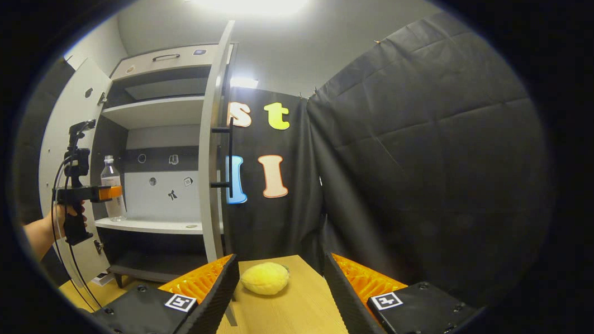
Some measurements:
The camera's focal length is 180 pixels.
Question: Check which of the spot at pixel 281,151 and the spot at pixel 187,290 is farther from the camera.
Answer: I'd go with the spot at pixel 281,151.

Question: Work out whether the spot at pixel 366,63 or the spot at pixel 314,315 is the more distant one.
Answer: I think the spot at pixel 366,63.

Question: Estimate the true distance between the spot at pixel 366,63 and the spot at pixel 314,315. A rough figure will do.
Answer: Around 135 cm, point to point.

Question: Looking at this photo, what's the depth of the spot at pixel 246,257? A rough figure will do.
Answer: Maybe 98 cm.

Question: How far does the spot at pixel 427,209 lie from the point of view of this shot? A rough figure will do.
Answer: 55 cm from the camera.

Question: From where this photo was taken, how far away is the spot at pixel 375,263? A rough figure will do.
Answer: Approximately 75 cm.

Question: dist the spot at pixel 375,263 to the spot at pixel 246,257? A rough figure will do.
Answer: My estimate is 79 cm.

